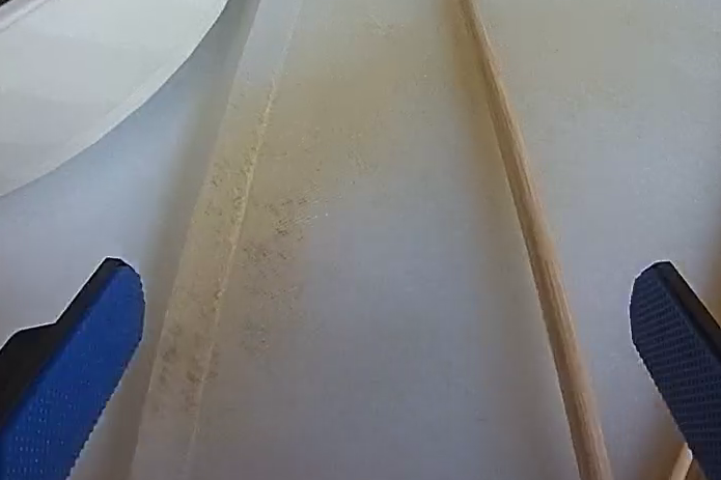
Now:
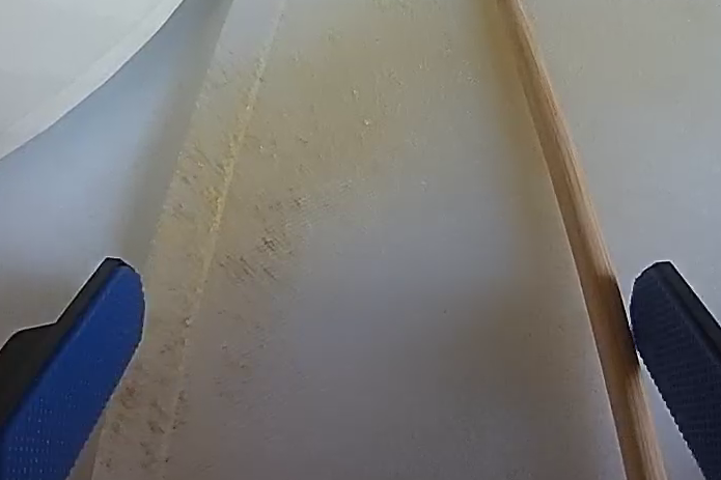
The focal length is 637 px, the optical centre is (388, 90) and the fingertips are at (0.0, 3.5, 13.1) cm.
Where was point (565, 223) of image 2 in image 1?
[521, 226]
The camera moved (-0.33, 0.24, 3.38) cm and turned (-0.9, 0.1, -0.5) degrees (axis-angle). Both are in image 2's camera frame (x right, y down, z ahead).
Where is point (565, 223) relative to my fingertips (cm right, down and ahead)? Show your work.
Match in image 1: (521, 226)
Lens distortion: small
Without the rotation = (521, 226) rotated by (0.9, -0.1, 0.5) degrees = (518, 217)
Disparity in x = 518 - 565 = -47 px
Pixels from centre = 518 - 388 = 130 px
Depth = (focal length * move right - pixels from centre * move ahead) / disparity = (637 * (-0.33) - 130 * 3.38) / (-47) = (-210.21 - 439.4) / (-47) = -649.61 / (-47) = 13.8 cm
Right of the camera ≈ 4.0 cm
Down from the camera ≈ 3.0 cm
Offset = (right, down, depth) - fingertips = (4.0, 3.0, 13.8) - (0.0, 3.5, 13.1) = (4.0, -0.5, 0.7) cm
Between the fingers? maybe
